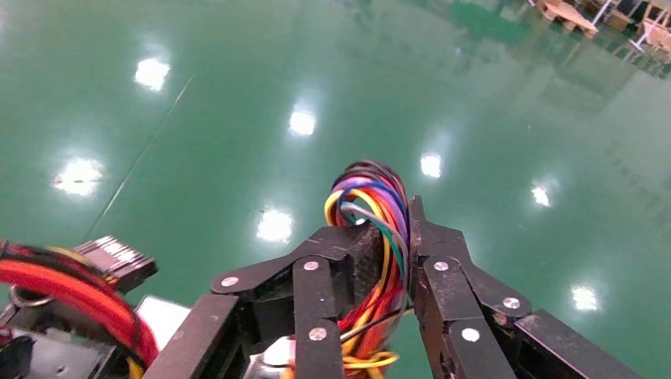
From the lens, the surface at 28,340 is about 21.4 cm away.
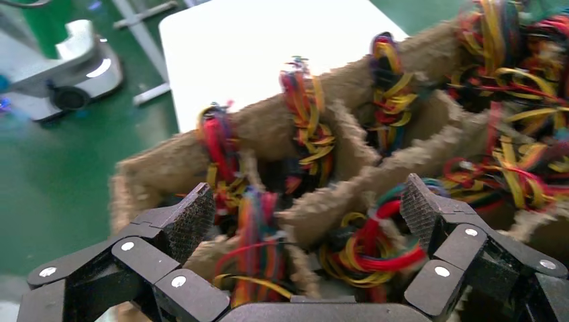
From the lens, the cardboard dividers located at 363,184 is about 23.4 cm away.
